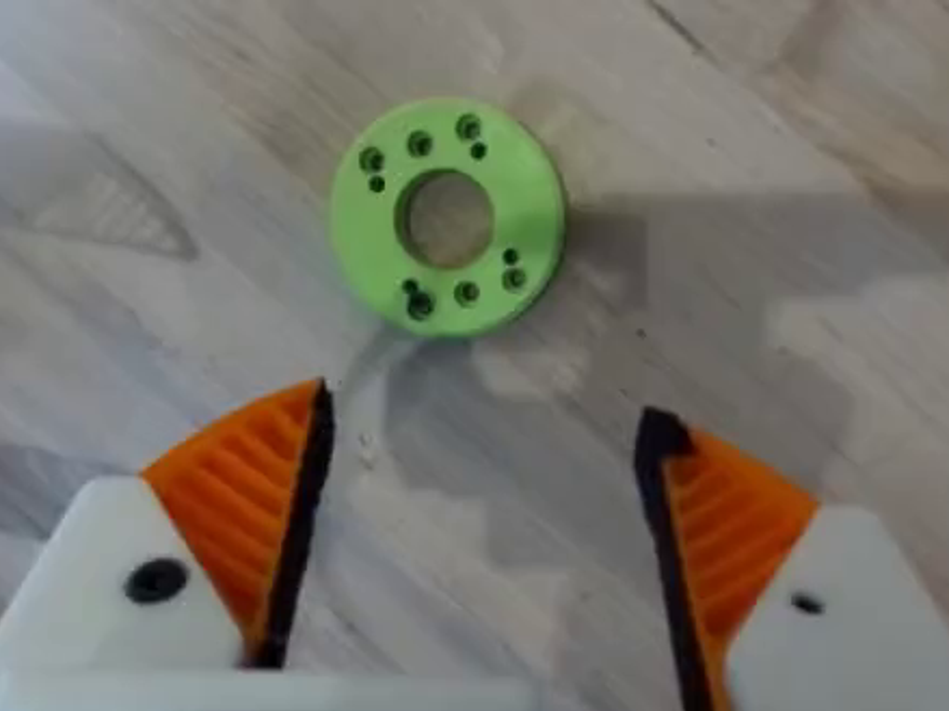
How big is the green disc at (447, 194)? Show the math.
True size ≈ 8.5 cm
Edges: (447, 100), (447, 336)
Size in the image = 336 − 100 = 236 px
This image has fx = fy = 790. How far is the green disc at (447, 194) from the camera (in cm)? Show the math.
Depth = focal length × true size / size in the image = 790 × 8.5 / 236 = 28.5 cm
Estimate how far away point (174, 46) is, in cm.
31.3
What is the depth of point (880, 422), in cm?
30.4
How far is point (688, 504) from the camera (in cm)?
17.2
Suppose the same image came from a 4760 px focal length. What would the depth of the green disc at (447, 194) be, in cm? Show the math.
Depth = focal length × true size / size in the image = 4760 × 8.5 / 236 = 171.4 cm
